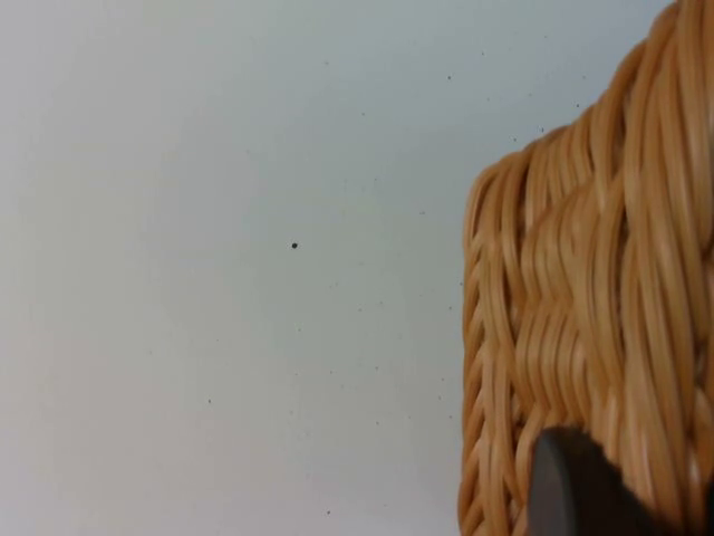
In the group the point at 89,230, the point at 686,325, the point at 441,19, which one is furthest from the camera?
the point at 441,19

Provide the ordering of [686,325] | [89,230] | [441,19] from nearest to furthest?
[686,325] → [89,230] → [441,19]

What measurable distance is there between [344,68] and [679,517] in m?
0.247

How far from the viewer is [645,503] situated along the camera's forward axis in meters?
0.096

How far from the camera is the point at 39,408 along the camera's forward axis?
24.2 centimetres

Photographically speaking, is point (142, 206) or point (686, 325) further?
point (142, 206)

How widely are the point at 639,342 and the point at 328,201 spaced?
20.6 cm

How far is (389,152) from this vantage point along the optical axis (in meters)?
0.306

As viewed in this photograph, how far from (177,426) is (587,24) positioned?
282mm

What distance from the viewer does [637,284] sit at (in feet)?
0.326

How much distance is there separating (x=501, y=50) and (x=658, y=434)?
0.909ft

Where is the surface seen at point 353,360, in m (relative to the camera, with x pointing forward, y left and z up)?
(0.290, 0.003, -0.034)

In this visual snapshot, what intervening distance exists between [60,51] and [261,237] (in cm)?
10.0

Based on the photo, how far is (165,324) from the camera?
10.31 inches

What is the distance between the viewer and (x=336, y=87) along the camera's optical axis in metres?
0.300

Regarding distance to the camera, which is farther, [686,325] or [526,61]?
[526,61]

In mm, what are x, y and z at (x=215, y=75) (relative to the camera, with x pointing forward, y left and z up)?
(279, 59, 83)

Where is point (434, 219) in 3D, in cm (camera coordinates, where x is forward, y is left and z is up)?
(31.1, -3.3, 2.8)

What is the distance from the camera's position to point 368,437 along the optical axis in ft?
0.949

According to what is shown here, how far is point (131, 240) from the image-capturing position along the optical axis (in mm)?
260

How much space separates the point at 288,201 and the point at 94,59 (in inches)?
3.55

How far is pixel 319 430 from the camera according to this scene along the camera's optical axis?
0.281 meters

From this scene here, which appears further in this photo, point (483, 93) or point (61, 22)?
point (483, 93)
